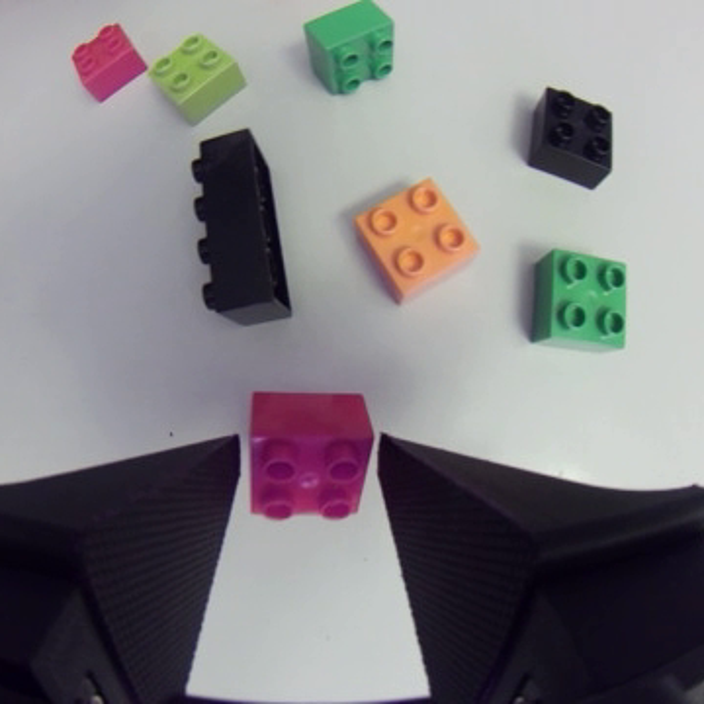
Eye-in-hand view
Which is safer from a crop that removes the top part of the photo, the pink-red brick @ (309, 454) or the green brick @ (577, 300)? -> the pink-red brick
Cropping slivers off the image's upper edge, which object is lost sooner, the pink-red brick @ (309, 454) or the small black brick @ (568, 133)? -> the small black brick
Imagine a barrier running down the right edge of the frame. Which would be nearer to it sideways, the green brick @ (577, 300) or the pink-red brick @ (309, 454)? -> the green brick
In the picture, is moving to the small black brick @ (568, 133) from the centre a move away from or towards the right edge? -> towards
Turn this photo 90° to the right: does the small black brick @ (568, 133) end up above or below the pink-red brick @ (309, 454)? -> below
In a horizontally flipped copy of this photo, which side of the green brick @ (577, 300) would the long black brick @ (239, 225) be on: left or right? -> right
